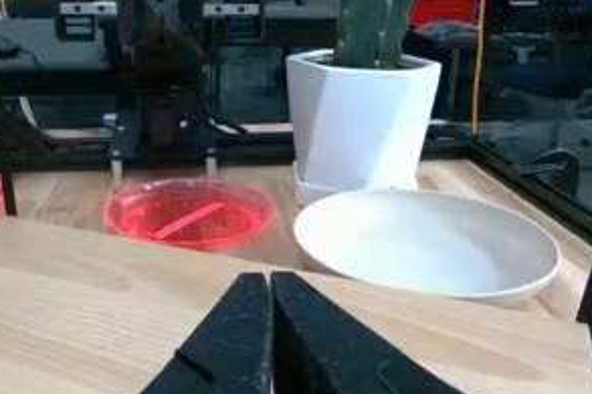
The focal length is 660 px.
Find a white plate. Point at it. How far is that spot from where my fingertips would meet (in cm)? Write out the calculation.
Where the fingertips would meet: at (269, 298), depth: about 10.9 cm
White plate: at (445, 245), depth: about 56.6 cm
Forward = object depth - fingertip depth = 56.6 - 10.9 = 45.7 cm
Right of the fingertips: about 19.7 cm
Down from the fingertips: about 3.2 cm
Total distance = sqrt(forward^2 + right^2 + down^2) = sqrt(45.7^2 + 19.7^2 + 3.2^2) = 49.9 cm
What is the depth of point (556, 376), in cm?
31.7
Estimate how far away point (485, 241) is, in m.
0.56
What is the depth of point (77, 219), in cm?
62.9
